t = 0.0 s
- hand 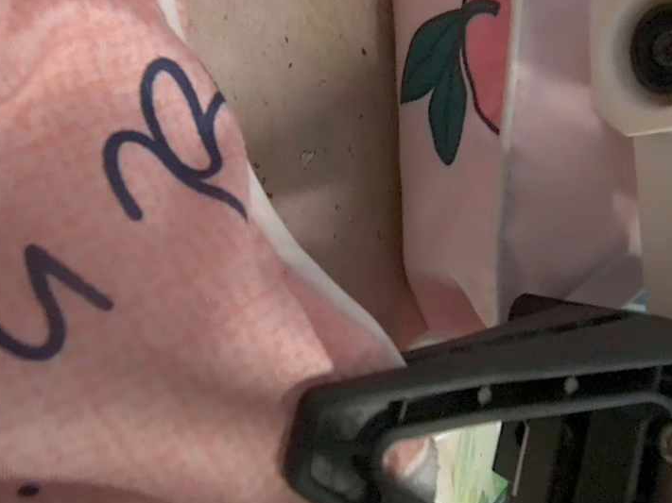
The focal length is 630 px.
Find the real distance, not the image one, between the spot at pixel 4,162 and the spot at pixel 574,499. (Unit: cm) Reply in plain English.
About 11.5 cm.
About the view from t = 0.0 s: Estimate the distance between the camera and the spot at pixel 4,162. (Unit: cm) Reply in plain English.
Its depth is about 9.1 cm.
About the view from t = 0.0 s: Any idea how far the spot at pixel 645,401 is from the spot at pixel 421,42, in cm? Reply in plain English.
That's roughly 10.9 cm.
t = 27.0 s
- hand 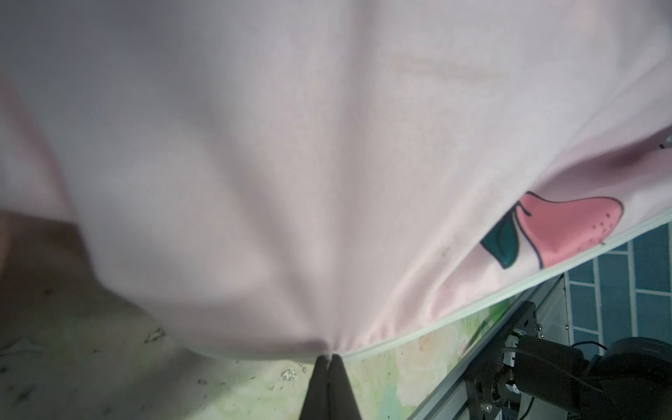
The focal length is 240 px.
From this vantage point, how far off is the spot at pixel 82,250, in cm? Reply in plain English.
Roughly 8.4 cm.
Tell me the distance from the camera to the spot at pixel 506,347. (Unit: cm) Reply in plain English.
28.4 cm or so.
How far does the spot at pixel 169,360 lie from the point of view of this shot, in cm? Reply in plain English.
That's 10.0 cm.
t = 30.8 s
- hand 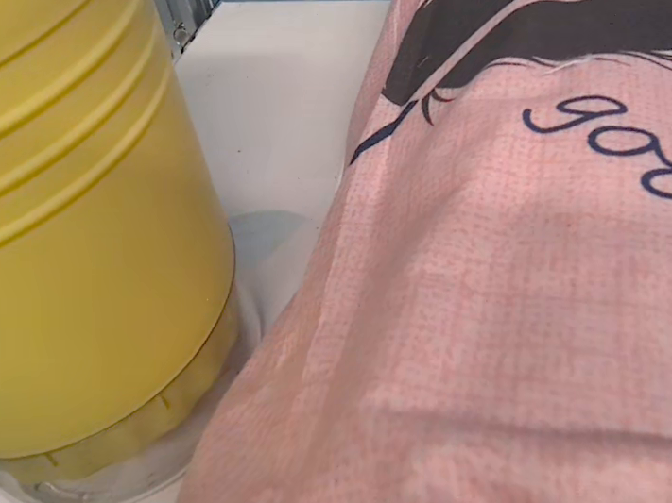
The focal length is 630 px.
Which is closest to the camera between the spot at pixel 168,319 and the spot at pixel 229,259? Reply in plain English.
The spot at pixel 168,319, it seems.
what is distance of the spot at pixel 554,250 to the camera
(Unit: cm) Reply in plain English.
13.1 cm from the camera.
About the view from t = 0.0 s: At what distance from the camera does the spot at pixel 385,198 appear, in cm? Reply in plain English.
About 21.1 cm.
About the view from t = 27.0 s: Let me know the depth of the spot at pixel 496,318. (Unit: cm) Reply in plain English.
Somewhere near 29.6 cm.
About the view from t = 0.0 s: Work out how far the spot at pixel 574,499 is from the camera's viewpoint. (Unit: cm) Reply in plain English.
That's 12.7 cm.
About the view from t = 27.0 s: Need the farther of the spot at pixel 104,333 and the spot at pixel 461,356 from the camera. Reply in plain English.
That would be the spot at pixel 461,356.
